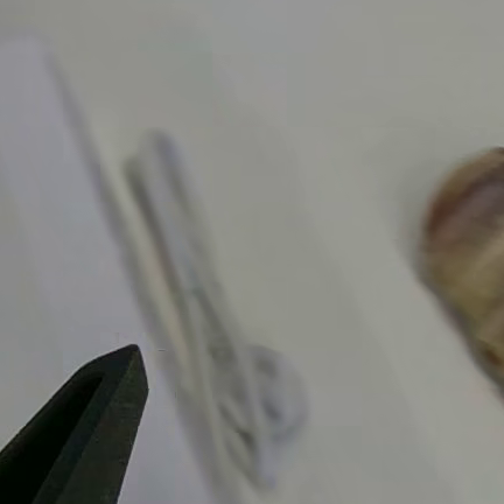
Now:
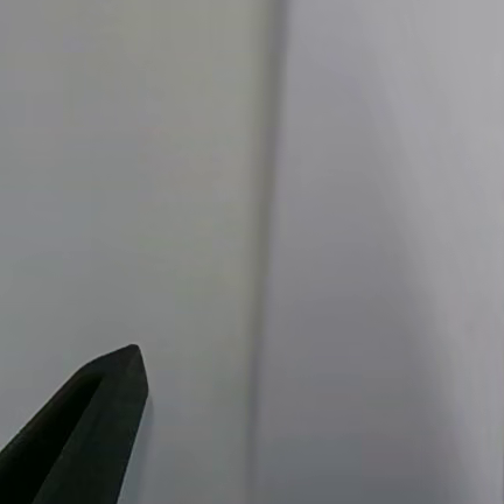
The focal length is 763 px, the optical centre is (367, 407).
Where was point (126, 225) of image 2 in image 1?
[7, 269]
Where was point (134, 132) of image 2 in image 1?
[3, 231]
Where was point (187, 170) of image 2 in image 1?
[29, 240]
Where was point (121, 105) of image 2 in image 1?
out of view
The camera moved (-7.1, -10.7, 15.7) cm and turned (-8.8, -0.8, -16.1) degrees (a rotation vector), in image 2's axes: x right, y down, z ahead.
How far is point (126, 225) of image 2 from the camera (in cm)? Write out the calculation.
Same point in image 1: (7, 269)
Lens distortion: small
Corrected for the turn = (7, 269) rotated by (8.8, 0.8, 16.1) degrees = (73, 47)
Shift in y = 47 - 225 = -178 px
Pixels from centre = 47 - 407 = -360 px
Depth = (focal length * move down - pixels from centre * move ahead) / shift = (763 * (-10.7) - (-360) * 15.7) / (-178) = (-8164.1 - (-5652)) / (-178) = -2512.1 / (-178) = 14.1 cm
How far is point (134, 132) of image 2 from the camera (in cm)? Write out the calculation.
Same point in image 1: (3, 231)
Lens distortion: small
Corrected for the turn = (3, 231) rotated by (8.8, 0.8, 16.1) degrees = (78, 5)
Shift in y = 5 - 132 = -127 px
Pixels from centre = 5 - 407 = -402 px
Depth = (focal length * move down - pixels from centre * move ahead) / shift = (763 * (-10.7) - (-402) * 15.7) / (-127) = (-8164.1 - (-6311.4)) / (-127) = -1852.7 / (-127) = 14.6 cm
